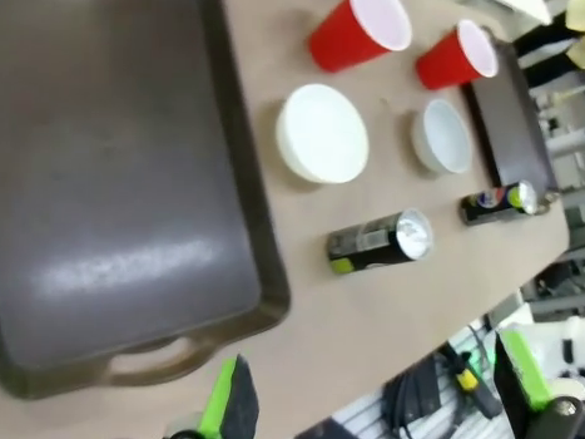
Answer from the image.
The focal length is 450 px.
* **sensor-to-white bowl located at (440, 134) distance:** 66.2 cm
* **grip width for the can located at (395, 238):** 4.7 cm
